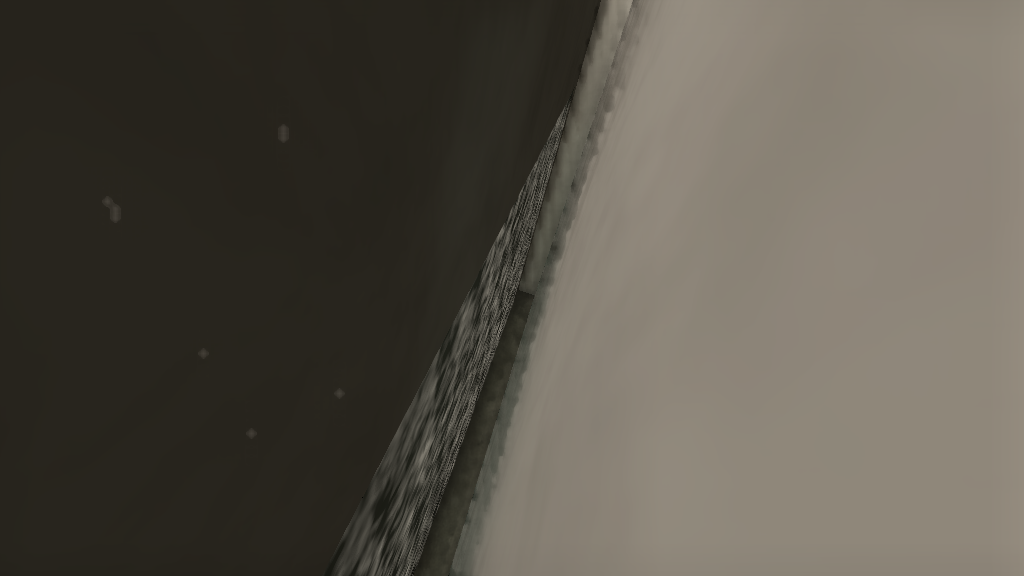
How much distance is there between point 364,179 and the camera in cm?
14.7

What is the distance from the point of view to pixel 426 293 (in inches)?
11.23

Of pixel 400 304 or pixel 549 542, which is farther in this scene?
pixel 400 304

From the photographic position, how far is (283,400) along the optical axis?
0.140 meters

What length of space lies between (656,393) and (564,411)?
7.7 cm

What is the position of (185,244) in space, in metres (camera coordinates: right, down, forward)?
(-0.072, -0.010, 0.082)

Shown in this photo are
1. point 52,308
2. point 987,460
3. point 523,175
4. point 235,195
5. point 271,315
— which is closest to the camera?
point 987,460

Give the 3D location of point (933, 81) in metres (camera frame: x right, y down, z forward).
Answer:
(0.032, -0.016, 0.028)

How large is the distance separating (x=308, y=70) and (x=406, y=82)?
0.199 feet

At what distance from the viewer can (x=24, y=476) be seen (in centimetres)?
6.6

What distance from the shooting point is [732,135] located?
6.3cm

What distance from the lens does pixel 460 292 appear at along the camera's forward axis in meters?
0.421

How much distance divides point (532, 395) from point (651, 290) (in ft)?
0.694

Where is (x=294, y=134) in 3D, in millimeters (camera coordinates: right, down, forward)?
(-60, -43, 103)

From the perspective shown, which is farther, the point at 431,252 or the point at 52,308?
the point at 431,252

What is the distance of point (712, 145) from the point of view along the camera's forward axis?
0.233 feet

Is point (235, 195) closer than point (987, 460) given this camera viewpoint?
No

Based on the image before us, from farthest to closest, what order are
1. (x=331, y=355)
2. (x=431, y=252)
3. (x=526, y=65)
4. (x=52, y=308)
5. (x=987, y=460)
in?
(x=526, y=65) → (x=431, y=252) → (x=331, y=355) → (x=52, y=308) → (x=987, y=460)

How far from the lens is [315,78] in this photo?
10.5 cm

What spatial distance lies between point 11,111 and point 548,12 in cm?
46.6

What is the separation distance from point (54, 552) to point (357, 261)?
4.38 inches

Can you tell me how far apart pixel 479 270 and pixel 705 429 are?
0.470 meters

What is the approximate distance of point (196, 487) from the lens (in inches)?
4.31
